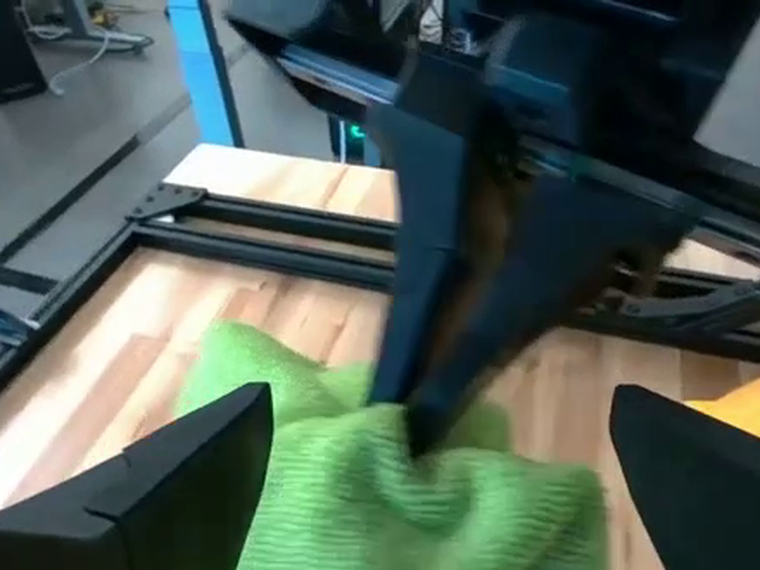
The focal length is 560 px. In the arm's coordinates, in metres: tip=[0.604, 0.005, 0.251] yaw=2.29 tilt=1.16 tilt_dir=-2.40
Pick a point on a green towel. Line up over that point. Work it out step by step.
Green towel: pixel (453, 536)
Spot straight below the gripper: (447, 468)
Error right in the image ≈ 0.000 m
Error up in the image ≈ -0.013 m
Image right, in the arm's axes = (cos(yaw), sin(yaw)) = (cos(2.29), sin(2.29)) = (-0.659, 0.752)
Image up, in the arm's axes = (-sin(yaw), cos(yaw)) = (-0.752, -0.659)
Move = error right × image right + error up × image up = 0.000 × (-0.659, 0.752) + (-0.013) × (-0.752, -0.659) = (0.010, 0.009) m
Goal = tip + move = (0.604, 0.005) + (0.010, 0.009) = (0.614, 0.014) m
Distance to move = √(0.010² + 0.009²) = 0.013 m
Lined up before moving (within 0.02 m)? 0.013 < 0.02, so yes
